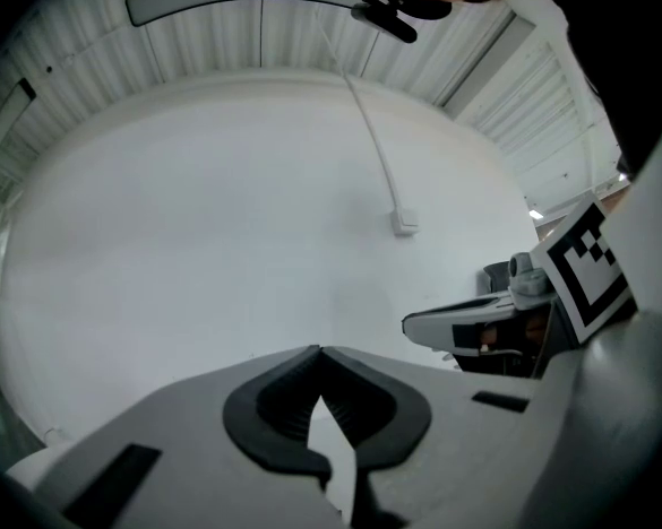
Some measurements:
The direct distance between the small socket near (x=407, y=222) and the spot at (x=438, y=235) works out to 20.2 centimetres.
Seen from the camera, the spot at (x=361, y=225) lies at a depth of 56.6 centimetres.
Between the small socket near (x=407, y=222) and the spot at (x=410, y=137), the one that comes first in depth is the small socket near (x=407, y=222).
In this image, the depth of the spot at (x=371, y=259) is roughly 54.5 centimetres.
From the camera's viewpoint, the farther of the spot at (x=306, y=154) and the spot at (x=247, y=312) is the spot at (x=306, y=154).
